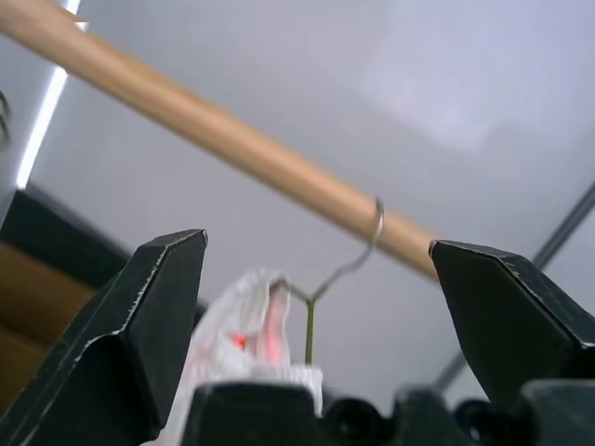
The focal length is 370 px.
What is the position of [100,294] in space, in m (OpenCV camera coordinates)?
(-0.036, 0.014, 0.068)

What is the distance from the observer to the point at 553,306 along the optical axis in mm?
66

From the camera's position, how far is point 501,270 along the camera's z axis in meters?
0.077

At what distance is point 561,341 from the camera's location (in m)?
0.062

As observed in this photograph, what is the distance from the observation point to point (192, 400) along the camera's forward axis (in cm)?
5.1

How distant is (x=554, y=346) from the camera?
6.3 centimetres

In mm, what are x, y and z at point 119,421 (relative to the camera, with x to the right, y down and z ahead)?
(-31, 35, 63)

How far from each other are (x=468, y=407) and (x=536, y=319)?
0.075 feet

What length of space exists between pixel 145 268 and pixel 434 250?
0.268 feet

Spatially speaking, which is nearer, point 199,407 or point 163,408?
point 199,407

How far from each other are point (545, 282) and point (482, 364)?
21 millimetres

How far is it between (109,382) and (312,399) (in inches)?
1.36

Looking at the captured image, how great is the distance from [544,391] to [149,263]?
0.236 ft

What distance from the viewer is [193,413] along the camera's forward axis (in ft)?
0.161

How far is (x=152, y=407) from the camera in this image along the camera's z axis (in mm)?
67

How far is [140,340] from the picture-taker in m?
0.063

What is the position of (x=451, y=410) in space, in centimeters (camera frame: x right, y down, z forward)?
(2.5, 3.1, 5.9)

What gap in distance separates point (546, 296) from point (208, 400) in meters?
0.063

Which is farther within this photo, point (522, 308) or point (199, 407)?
point (522, 308)

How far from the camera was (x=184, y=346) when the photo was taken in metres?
0.085
